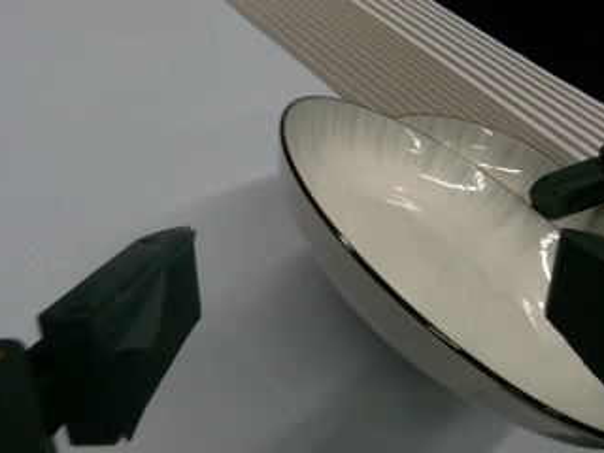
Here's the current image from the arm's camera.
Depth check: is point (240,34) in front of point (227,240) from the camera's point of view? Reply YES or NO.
NO
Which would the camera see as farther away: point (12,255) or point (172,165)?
Point (172,165)
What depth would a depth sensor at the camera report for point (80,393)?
~6.6 cm
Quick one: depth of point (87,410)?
~6.7 cm
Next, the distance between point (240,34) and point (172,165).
~18.4 cm
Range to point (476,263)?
~22.3 cm
